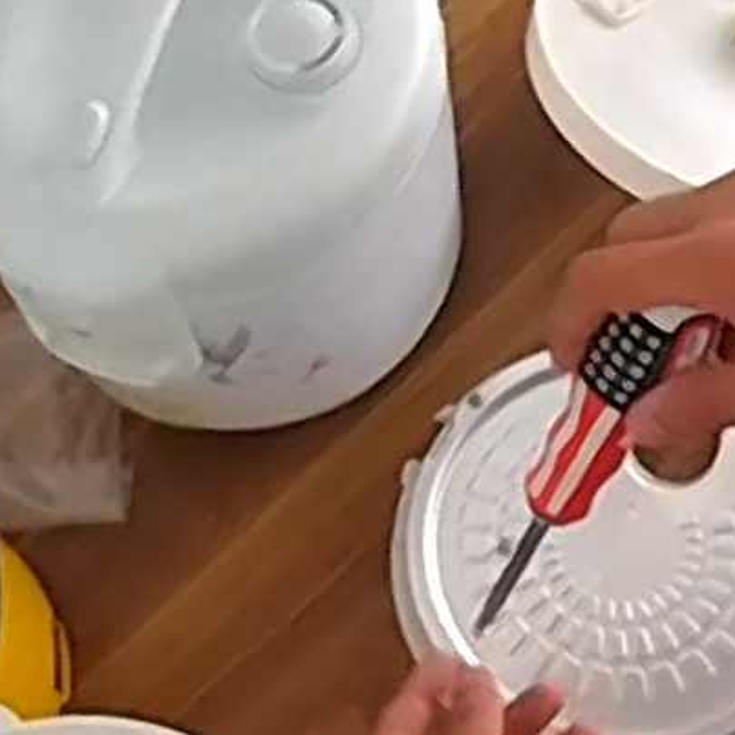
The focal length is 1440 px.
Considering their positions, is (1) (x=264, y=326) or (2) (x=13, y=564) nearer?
(1) (x=264, y=326)

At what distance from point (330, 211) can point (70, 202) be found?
0.325 feet

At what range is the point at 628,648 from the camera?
24.71 inches

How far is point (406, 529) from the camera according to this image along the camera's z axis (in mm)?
664

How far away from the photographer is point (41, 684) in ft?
2.108

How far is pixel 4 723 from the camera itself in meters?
0.490

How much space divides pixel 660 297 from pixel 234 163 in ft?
0.604

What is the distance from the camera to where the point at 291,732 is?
0.643 meters

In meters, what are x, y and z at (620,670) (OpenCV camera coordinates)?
(0.109, 0.128, 0.623)

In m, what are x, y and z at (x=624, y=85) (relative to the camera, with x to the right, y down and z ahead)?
(0.127, -0.140, 0.698)

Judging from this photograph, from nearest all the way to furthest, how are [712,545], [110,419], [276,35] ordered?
[276,35]
[712,545]
[110,419]

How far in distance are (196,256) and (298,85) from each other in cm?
7.3

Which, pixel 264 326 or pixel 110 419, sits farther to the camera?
pixel 110 419

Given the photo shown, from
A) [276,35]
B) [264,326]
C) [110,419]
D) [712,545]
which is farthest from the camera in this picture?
[110,419]

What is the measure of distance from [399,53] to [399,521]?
22.6 cm

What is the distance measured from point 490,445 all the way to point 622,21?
23.0 centimetres

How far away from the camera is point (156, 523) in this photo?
68.8 cm

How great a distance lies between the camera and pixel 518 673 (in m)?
0.623

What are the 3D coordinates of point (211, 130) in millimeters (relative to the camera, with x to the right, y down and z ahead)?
(-57, -86, 524)

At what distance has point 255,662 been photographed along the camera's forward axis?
66.0 cm

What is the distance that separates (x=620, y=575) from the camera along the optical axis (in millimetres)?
643

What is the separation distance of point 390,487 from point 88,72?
0.248m

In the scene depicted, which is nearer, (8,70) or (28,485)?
(8,70)
